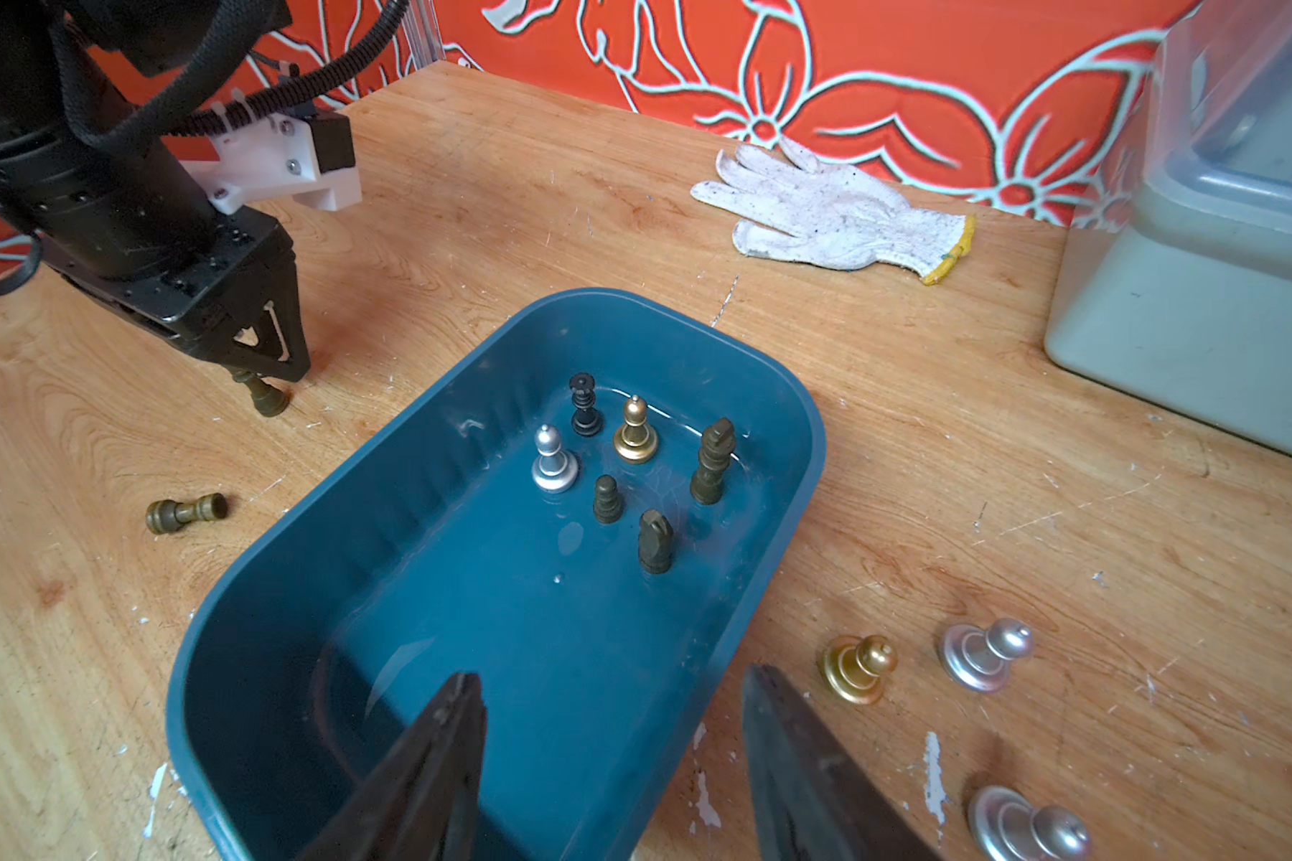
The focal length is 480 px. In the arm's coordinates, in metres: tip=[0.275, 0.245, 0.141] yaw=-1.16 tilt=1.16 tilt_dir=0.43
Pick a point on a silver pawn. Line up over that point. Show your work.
Silver pawn: at (558, 468)
Where the gripper would land: (626, 772)
Error right in the picture ≈ -0.035 m
Error up in the picture ≈ 0.125 m
Picture right, in the arm's axes = (cos(yaw), sin(yaw)) = (cos(-1.16), sin(-1.16)) = (0.399, -0.917)
Picture up, in the arm's axes = (-sin(yaw), cos(yaw)) = (0.917, 0.399)
Move = error right · picture right + error up · picture up = -0.035 · (0.399, -0.917) + 0.125 · (0.917, 0.399) = (0.101, 0.082) m
Target = tip + move = (0.275, 0.245) + (0.101, 0.082) = (0.376, 0.327) m
Length of the move = √(0.101² + 0.082²) = 0.130 m
Lined up to begin with (within 0.02 m)? 0.130 ≥ 0.02, so no
